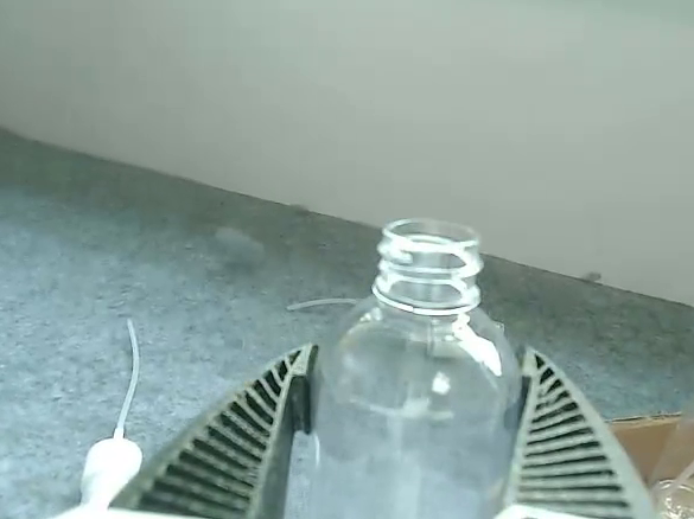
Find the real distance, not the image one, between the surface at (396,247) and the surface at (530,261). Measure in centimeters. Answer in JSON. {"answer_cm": 37.8}
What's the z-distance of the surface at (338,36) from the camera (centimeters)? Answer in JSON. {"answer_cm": 44.2}
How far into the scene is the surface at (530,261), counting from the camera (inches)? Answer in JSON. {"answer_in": 18.0}
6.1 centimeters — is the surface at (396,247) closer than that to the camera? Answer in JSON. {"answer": false}
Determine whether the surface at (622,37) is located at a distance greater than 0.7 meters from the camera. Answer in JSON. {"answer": false}
